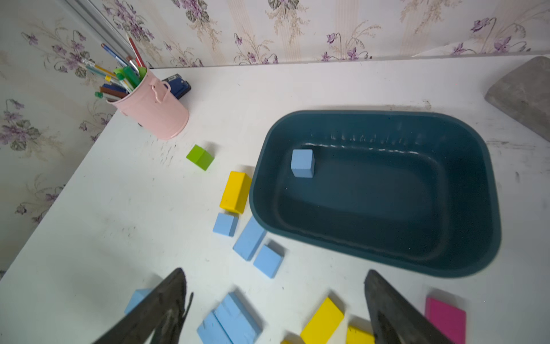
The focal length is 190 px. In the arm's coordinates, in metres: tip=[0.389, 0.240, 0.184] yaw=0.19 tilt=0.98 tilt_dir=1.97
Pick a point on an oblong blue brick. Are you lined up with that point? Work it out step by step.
Oblong blue brick: at (249, 238)
Spot straight below the gripper: (317, 281)
Error right in the image: about -0.091 m
Error up in the image: about 0.050 m
Image right, in the arm's axes = (cos(yaw), sin(yaw)) = (cos(0.19), sin(0.19)) = (0.982, 0.189)
Image up, in the arm's axes = (-sin(yaw), cos(yaw)) = (-0.189, 0.982)
Move = error right * image right + error up * image up = -0.091 * (0.982, 0.189) + 0.050 * (-0.189, 0.982) = (-0.099, 0.032) m
Target = tip + move = (0.389, 0.240) + (-0.099, 0.032) = (0.290, 0.272) m
Length of the move = sqrt((-0.099)^2 + 0.032^2) = 0.104 m
Lined up (within 0.02 m)? 0.104 >= 0.02, so no
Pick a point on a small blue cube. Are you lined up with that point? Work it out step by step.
Small blue cube: at (225, 224)
Spot straight below the gripper: (317, 281)
Error right in the image: about -0.134 m
Error up in the image: about 0.071 m
Image right, in the arm's axes = (cos(yaw), sin(yaw)) = (cos(0.19), sin(0.19)) = (0.982, 0.189)
Image up, in the arm's axes = (-sin(yaw), cos(yaw)) = (-0.189, 0.982)
Move = error right * image right + error up * image up = -0.134 * (0.982, 0.189) + 0.071 * (-0.189, 0.982) = (-0.145, 0.044) m
Target = tip + move = (0.389, 0.240) + (-0.145, 0.044) = (0.244, 0.284) m
Length of the move = sqrt((-0.145)^2 + 0.044^2) = 0.152 m
Lined up (within 0.02 m)? 0.152 >= 0.02, so no
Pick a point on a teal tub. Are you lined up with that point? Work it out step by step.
Teal tub: at (464, 208)
Spot straight below the gripper: (317, 281)
Error right in the image: about 0.165 m
Error up in the image: about 0.066 m
Image right, in the arm's axes = (cos(yaw), sin(yaw)) = (cos(0.19), sin(0.19)) = (0.982, 0.189)
Image up, in the arm's axes = (-sin(yaw), cos(yaw)) = (-0.189, 0.982)
Move = error right * image right + error up * image up = 0.165 * (0.982, 0.189) + 0.066 * (-0.189, 0.982) = (0.150, 0.096) m
Target = tip + move = (0.389, 0.240) + (0.150, 0.096) = (0.539, 0.336) m
Length of the move = sqrt(0.150^2 + 0.096^2) = 0.178 m
Lined up (within 0.02 m)? 0.178 >= 0.02, so no
